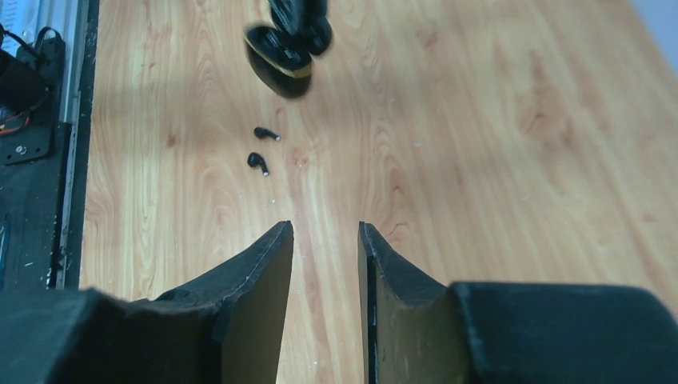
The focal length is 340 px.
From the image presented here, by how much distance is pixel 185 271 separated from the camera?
0.377 m

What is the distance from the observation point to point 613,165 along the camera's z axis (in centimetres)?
35.6

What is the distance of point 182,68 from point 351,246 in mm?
339

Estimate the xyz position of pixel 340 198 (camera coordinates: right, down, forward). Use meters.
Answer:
(0.006, 0.010, 0.382)

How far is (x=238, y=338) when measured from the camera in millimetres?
71

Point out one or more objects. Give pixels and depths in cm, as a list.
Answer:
- earbuds (255, 160): 40.3 cm
- held case (281, 54): 19.8 cm

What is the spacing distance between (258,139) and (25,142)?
12.62 inches

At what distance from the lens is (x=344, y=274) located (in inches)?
13.98

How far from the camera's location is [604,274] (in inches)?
12.78

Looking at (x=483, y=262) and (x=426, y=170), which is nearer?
(x=483, y=262)

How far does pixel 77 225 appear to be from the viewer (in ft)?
1.370

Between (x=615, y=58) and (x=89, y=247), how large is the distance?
653 mm

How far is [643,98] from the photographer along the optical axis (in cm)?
37.5

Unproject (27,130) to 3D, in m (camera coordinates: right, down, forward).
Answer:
(-0.416, -0.081, 0.459)

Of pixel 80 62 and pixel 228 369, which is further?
pixel 80 62

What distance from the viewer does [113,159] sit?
1.432 feet

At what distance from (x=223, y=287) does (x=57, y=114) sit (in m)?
0.541

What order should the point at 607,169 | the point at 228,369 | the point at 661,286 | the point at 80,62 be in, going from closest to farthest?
1. the point at 228,369
2. the point at 661,286
3. the point at 607,169
4. the point at 80,62
